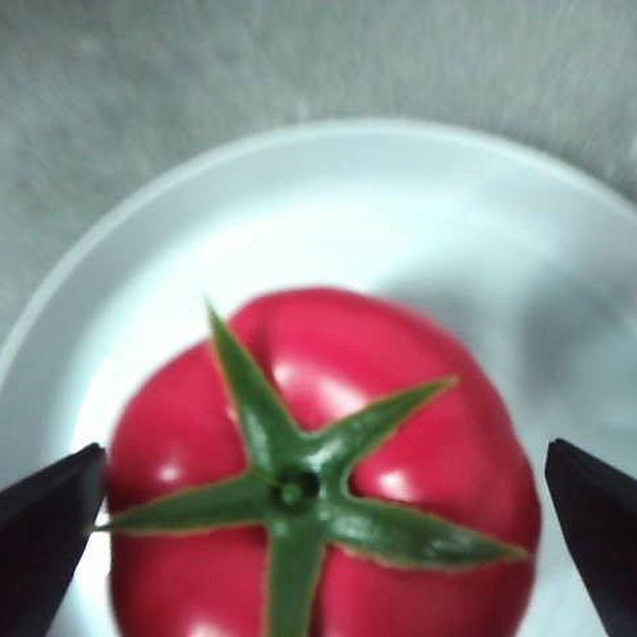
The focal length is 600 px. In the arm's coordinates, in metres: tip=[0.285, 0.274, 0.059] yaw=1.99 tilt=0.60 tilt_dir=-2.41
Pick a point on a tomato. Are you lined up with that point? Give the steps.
Tomato: pixel (316, 465)
Where the gripper would land, going straight down: (331, 460)
Offset right in the picture: about 0.006 m, after correcting for the viewing angle (in raw pixels, the point is left of the landing spot)
Offset up in the picture: about 0.001 m
Picture right, in the arm's axes = (cos(yaw), sin(yaw)) = (cos(1.99), sin(1.99)) = (-0.407, 0.913)
Picture up, in the arm's axes = (-sin(yaw), cos(yaw)) = (-0.913, -0.407)
Move = offset right * picture right + offset up * picture up = 0.006 * (-0.407, 0.913) + 0.001 * (-0.913, -0.407) = (-0.003, 0.005) m
Target = tip + move = (0.285, 0.274) + (-0.003, 0.005) = (0.282, 0.279) m
Length of the move = sqrt((-0.003)^2 + 0.005^2) = 0.006 m
Lined up (within 0.02 m)? 0.006 < 0.02, so yes
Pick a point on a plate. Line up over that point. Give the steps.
Plate: pixel (422, 199)
Where the gripper would land, going straight down: (331, 460)
Offset right in the picture: about 0.020 m
Offset up in the picture: about 0.064 m
Picture right, in the arm's axes = (cos(yaw), sin(yaw)) = (cos(1.99), sin(1.99)) = (-0.407, 0.913)
Picture up, in the arm's axes = (-sin(yaw), cos(yaw)) = (-0.913, -0.407)
Move = offset right * picture right + offset up * picture up = 0.020 * (-0.407, 0.913) + 0.064 * (-0.913, -0.407) = (-0.067, -0.008) m
Target = tip + move = (0.285, 0.274) + (-0.067, -0.008) = (0.218, 0.266) m
Length of the move = sqrt((-0.067)^2 + (-0.008)^2) = 0.067 m
Lined up already (within 0.02 m)? 0.067 >= 0.02, so no
